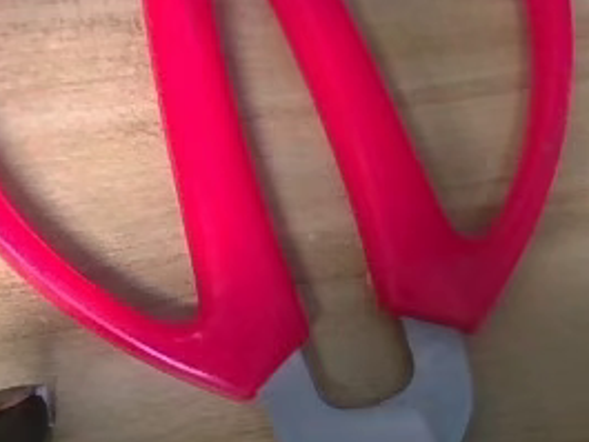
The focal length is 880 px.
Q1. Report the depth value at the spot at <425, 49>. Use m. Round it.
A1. I'd say 0.13 m.

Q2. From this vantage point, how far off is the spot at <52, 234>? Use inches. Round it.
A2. Its depth is about 4 in.

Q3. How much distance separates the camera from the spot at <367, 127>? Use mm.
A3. Roughly 115 mm from the viewpoint.

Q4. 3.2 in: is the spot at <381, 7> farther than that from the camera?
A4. yes

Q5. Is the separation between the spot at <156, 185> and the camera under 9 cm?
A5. no

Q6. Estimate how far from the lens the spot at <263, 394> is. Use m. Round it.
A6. That's 0.10 m.

